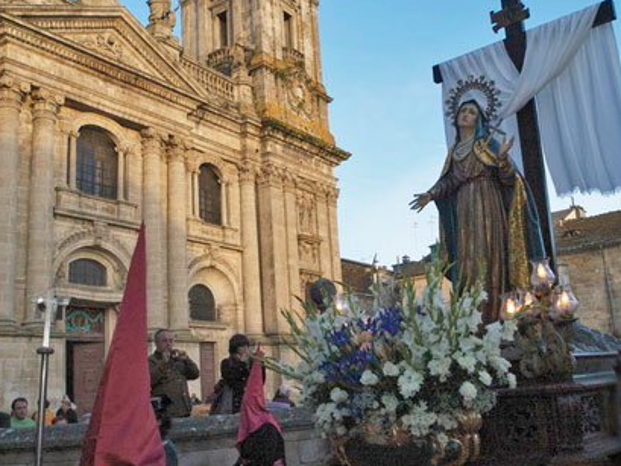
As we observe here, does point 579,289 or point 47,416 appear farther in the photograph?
point 579,289

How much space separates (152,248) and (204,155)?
447 cm

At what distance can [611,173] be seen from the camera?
323 inches

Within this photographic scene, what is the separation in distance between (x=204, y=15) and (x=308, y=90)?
576 centimetres

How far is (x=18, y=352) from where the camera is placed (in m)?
15.1

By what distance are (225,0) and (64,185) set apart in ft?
44.5

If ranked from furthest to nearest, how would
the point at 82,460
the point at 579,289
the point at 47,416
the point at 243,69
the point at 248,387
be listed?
the point at 579,289
the point at 243,69
the point at 47,416
the point at 248,387
the point at 82,460

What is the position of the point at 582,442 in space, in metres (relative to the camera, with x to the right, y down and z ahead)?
(1.76, 1.36, 4.00)

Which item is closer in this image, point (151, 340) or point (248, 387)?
point (248, 387)

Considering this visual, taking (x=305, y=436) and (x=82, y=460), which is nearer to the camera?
(x=82, y=460)

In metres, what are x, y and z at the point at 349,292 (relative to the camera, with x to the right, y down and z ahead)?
(0.25, 0.38, 4.04)

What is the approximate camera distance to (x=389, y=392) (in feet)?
11.3

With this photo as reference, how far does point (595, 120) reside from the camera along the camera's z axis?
8.33 meters

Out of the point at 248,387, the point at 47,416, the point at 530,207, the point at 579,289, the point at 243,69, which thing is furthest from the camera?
the point at 579,289

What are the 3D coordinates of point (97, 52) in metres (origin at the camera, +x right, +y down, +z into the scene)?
(-6.08, -5.19, 18.50)

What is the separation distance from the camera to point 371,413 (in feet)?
11.4

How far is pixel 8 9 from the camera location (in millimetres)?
16636

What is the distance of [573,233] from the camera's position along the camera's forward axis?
32485 mm

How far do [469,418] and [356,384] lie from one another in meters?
0.65

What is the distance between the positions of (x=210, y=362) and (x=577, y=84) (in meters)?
15.5

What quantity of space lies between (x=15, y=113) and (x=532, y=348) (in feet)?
51.9

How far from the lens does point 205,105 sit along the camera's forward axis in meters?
21.7

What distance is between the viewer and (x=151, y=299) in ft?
60.5
